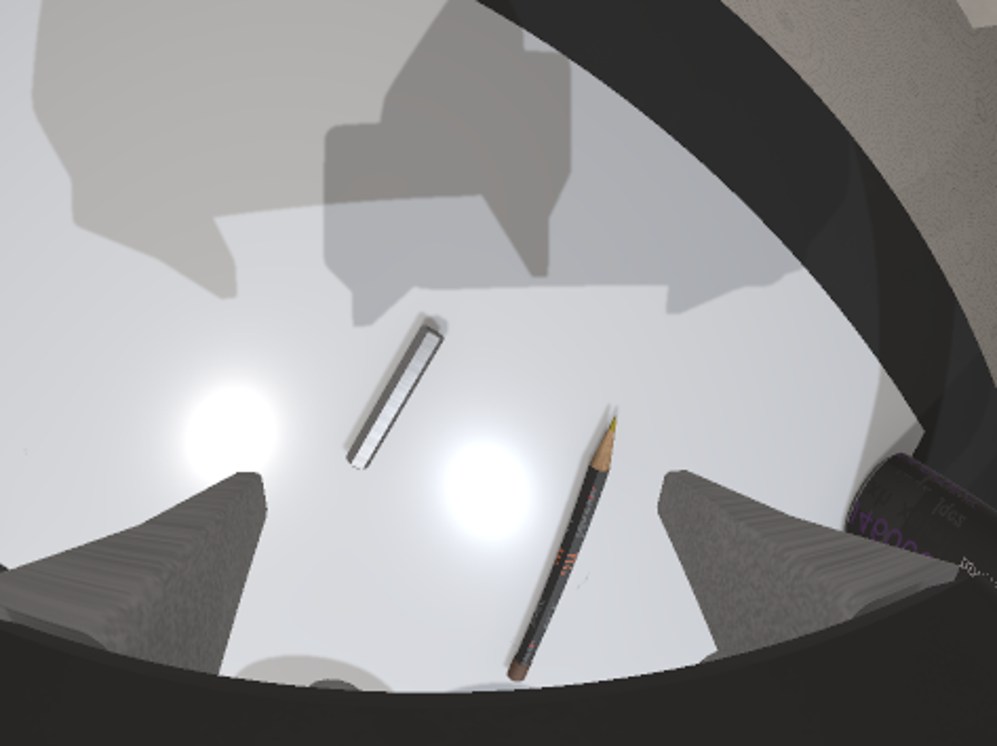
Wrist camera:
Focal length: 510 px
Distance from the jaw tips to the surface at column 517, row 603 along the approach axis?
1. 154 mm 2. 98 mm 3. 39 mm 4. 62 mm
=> 4
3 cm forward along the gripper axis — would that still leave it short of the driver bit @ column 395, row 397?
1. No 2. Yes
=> 2
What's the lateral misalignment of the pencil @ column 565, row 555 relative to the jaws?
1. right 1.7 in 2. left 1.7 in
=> 1
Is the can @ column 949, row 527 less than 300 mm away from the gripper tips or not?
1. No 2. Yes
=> 2
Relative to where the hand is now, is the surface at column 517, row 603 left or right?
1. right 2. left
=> 1
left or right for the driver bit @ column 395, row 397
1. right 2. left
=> 2
